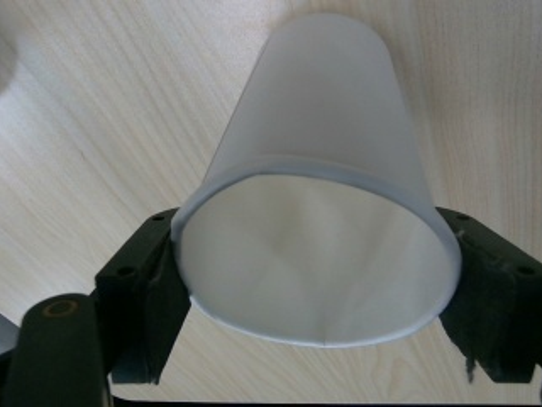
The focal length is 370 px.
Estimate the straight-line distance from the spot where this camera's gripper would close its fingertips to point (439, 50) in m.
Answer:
0.088

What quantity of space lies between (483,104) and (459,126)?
1.2 cm

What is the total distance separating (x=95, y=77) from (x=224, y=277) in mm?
131

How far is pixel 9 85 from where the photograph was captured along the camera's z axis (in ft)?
0.601

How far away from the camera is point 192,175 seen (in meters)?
0.200

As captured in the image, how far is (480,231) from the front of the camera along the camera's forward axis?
7.9 cm

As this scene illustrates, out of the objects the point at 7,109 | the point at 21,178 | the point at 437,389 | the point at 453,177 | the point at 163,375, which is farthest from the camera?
the point at 163,375

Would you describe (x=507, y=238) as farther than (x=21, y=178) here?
No

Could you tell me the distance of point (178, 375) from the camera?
0.375 m

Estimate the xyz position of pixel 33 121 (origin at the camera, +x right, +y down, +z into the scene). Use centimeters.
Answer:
(-12.6, -4.4, 19.5)

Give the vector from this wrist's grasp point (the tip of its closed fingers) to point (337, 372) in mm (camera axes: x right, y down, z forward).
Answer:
(46, 137, 200)

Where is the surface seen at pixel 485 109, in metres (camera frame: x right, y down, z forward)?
(0.088, -0.039, 0.149)

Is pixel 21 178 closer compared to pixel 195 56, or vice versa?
pixel 195 56

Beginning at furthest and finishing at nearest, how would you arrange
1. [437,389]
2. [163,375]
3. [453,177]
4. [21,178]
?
[163,375]
[437,389]
[21,178]
[453,177]

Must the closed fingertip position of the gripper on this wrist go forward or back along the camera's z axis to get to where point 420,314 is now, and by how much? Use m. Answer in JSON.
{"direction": "back", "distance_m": 0.032}

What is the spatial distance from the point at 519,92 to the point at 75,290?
322 millimetres

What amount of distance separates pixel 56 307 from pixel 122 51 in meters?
0.133

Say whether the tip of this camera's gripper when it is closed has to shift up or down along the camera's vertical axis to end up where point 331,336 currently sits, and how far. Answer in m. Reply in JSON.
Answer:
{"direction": "down", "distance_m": 0.026}

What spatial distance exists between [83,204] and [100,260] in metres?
0.054

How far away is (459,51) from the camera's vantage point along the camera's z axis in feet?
0.451

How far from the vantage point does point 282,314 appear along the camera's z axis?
9.6 centimetres

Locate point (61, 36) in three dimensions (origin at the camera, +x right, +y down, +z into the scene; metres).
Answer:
(-0.092, -0.073, 0.162)

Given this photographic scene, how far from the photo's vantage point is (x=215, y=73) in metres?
0.160

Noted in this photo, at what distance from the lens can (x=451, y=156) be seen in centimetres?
16.6

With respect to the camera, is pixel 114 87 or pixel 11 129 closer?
pixel 114 87

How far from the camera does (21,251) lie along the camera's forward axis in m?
0.277

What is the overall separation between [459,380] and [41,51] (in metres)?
0.351
